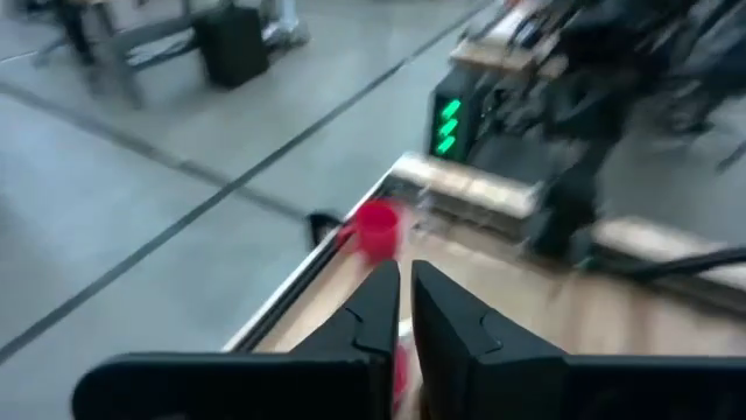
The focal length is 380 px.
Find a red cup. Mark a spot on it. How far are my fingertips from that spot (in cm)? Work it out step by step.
Where the fingertips would meet: at (410, 279), depth ≈ 11.0 cm
Red cup: at (374, 222), depth ≈ 70.7 cm
Forward = object depth - fingertip depth = 70.7 - 11.0 = 59.7 cm
Right of the fingertips ≈ -1.1 cm
Down from the fingertips ≈ -0.3 cm
Straight-line distance = √(forward² + right² + down²) = √(59.7² + (-1.1)² + (-0.3)²) = 59.7 cm
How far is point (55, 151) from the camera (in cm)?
261.8
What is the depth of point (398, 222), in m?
0.671
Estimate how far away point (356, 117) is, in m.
3.050
